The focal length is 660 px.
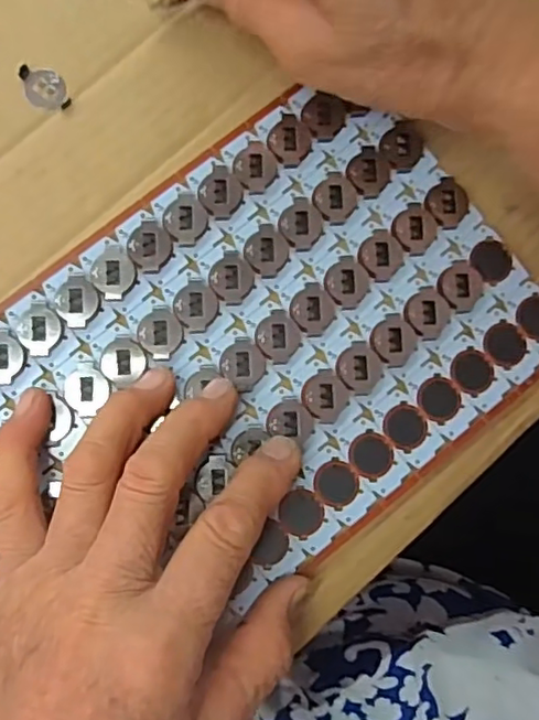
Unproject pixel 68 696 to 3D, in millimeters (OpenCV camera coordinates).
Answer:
(-62, 103, 196)

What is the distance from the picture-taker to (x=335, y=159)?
28.1 cm

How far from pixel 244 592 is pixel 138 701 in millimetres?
71

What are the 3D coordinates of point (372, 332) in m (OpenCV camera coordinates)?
(0.041, -0.011, 0.273)

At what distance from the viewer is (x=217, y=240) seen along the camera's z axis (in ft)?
0.884

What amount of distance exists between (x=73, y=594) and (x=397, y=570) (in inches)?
9.99

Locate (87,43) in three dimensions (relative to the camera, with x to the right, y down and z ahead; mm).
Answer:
(-76, -132, 276)

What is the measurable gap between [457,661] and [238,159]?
23.0 cm

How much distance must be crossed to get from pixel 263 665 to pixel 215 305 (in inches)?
5.28

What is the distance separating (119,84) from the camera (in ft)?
0.907

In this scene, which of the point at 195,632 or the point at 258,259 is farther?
the point at 258,259

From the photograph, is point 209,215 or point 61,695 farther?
point 209,215

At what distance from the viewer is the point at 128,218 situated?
0.264 metres

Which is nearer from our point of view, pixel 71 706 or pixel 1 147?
pixel 71 706

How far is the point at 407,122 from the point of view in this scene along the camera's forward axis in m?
0.286

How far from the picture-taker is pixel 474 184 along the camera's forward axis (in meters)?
0.292

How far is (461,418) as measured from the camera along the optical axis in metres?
0.276

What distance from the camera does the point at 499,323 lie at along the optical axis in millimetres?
283

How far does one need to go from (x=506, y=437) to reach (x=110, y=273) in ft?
0.568

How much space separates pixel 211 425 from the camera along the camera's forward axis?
238 millimetres

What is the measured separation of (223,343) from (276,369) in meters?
0.024
